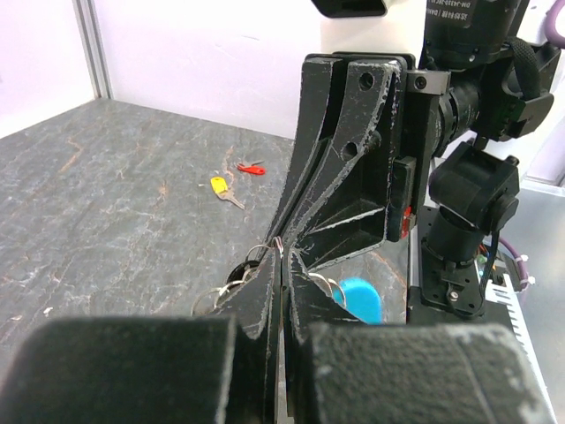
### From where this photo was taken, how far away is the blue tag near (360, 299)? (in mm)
181

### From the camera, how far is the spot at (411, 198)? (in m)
0.195

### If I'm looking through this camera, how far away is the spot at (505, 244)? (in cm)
48.7

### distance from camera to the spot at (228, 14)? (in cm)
65.2

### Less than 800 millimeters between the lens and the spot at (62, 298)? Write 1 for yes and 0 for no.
1

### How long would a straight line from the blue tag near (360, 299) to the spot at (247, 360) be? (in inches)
5.7

